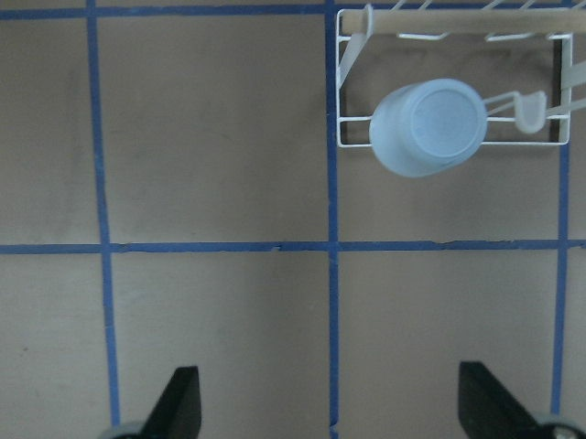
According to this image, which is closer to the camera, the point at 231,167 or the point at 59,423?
the point at 231,167

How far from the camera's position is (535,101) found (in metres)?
0.275

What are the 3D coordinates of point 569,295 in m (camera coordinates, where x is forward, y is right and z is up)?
(0.446, 0.288, -0.080)

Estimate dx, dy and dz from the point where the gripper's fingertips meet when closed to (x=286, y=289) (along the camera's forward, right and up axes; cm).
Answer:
(28.8, -2.1, -1.6)

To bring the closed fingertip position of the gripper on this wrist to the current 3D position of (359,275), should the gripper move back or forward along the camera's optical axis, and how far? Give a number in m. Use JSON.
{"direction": "forward", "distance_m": 0.285}

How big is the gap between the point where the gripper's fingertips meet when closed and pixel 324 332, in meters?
0.299

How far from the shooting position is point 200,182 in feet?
1.436

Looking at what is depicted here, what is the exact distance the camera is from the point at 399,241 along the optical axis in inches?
17.40

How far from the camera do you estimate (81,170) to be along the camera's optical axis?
0.438m

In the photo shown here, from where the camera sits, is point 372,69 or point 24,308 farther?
point 24,308

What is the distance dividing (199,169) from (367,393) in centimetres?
29.8

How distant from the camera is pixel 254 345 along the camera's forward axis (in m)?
0.454

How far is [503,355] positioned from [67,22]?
1.855 feet

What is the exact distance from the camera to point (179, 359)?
1.496 ft

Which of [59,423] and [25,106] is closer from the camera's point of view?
[25,106]

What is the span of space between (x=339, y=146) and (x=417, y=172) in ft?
0.461

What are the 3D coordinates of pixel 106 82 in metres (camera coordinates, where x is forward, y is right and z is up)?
(0.429, -0.190, 0.138)

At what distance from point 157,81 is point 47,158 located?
0.139 metres

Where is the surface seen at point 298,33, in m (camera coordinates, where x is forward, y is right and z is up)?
(0.422, 0.004, 0.185)

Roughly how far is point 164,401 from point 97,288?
37.2cm

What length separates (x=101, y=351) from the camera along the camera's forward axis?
45.6 centimetres

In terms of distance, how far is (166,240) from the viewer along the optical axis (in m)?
0.444

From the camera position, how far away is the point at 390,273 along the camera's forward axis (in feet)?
1.460

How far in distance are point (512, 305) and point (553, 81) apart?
23.1cm

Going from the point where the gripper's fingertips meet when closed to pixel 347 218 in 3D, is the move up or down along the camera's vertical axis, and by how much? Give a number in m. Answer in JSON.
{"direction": "up", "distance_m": 0.059}
